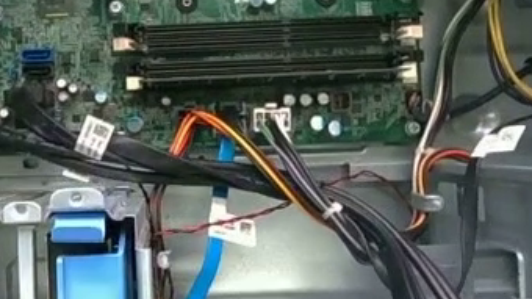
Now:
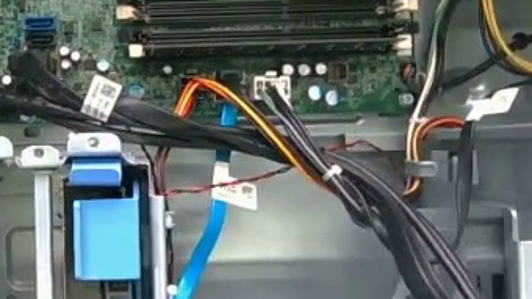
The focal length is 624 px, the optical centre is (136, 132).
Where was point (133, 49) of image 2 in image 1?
[131, 81]
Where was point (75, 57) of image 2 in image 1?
[73, 89]
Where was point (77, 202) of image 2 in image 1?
[60, 258]
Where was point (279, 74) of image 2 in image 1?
[279, 105]
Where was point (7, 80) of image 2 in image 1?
[4, 113]
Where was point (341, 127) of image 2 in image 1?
[346, 156]
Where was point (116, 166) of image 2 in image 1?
[99, 222]
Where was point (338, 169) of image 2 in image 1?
[339, 207]
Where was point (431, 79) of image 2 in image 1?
[437, 107]
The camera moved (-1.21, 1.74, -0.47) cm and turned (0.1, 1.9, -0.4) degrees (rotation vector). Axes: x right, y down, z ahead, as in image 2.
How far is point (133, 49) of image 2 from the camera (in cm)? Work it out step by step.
Match in image 1: (131, 81)
Lens distortion: small
Without the rotation = (131, 81) rotated by (-0.1, -1.9, 0.4) degrees = (111, 82)
Disparity in y = 82 - 49 = 33 px
Pixels from centre = 82 - 132 = -50 px
Depth = (focal length · move down - pixels from centre · move ahead) / disparity = (624 · 1.74 - (-50) · (-0.47)) / 33 = (1085.76 - 23.5) / 33 = 1062.26 / 33 = 32.2 cm
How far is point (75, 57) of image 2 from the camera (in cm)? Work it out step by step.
Match in image 1: (73, 89)
Lens distortion: small
Without the rotation = (73, 89) rotated by (-0.1, -1.9, 0.4) degrees = (52, 89)
Disparity in y = 89 - 57 = 32 px
Pixels from centre = 89 - 132 = -43 px
Depth = (focal length · move down - pixels from centre · move ahead) / disparity = (624 · 1.74 - (-43) · (-0.47)) / 32 = (1085.76 - 20.21) / 32 = 1065.55 / 32 = 33.3 cm
